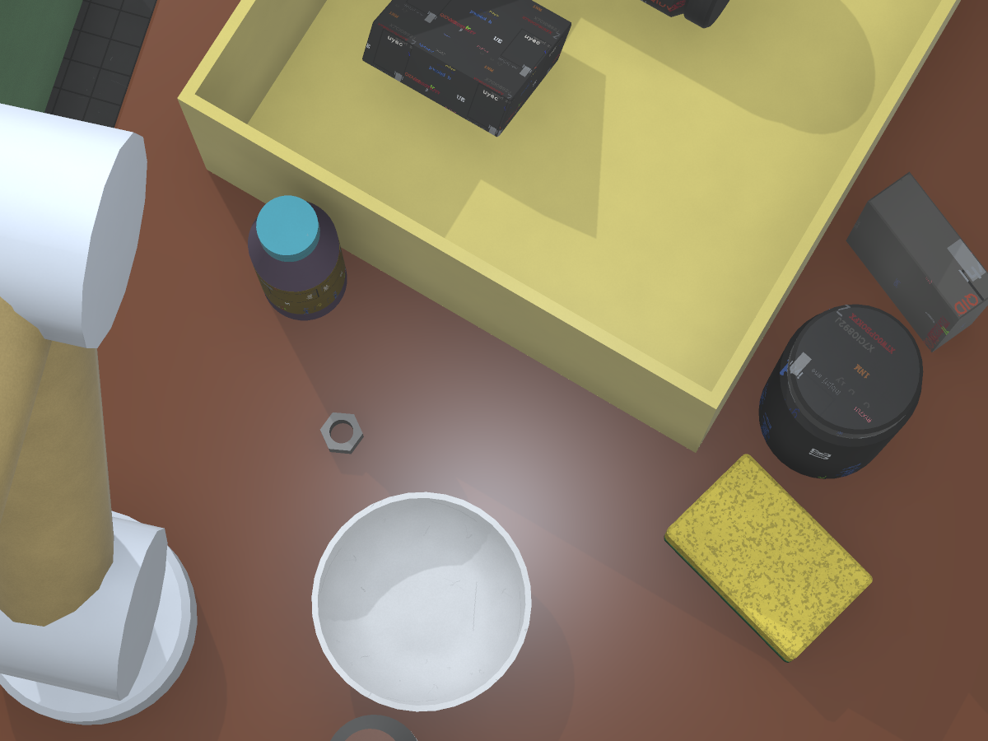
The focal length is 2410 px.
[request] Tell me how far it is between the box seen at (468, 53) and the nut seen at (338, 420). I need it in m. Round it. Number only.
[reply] 0.2
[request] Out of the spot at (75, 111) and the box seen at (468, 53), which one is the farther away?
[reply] spot at (75, 111)
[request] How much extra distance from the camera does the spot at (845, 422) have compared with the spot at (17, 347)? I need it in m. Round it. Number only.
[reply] 0.3
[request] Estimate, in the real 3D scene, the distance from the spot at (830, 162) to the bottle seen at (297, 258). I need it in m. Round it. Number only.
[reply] 0.3
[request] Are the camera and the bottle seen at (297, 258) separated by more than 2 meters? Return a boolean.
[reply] False
